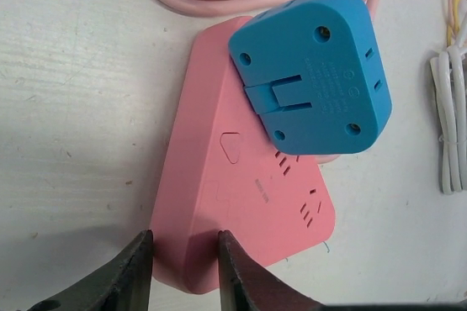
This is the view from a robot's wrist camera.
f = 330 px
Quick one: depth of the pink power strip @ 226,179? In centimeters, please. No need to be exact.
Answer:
15 cm
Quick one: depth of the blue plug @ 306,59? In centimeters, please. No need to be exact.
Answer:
12 cm
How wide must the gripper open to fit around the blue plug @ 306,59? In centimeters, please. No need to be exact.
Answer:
6 cm
